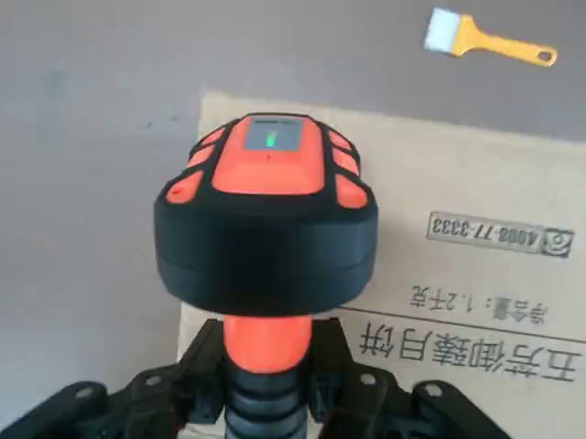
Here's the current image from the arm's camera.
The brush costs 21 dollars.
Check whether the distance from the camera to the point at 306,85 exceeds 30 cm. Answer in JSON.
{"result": true}
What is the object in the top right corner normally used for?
Brushing or spreading
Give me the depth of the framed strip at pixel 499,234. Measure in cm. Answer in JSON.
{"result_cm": 18.2}
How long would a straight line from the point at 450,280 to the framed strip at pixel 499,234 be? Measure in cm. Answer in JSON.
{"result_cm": 3.4}
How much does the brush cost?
21 dollars
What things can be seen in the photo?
A black and orange device, a yellow-handled brush, printed cardboard, a grey surface and black gripper parts
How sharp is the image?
Slightly soft and blurry
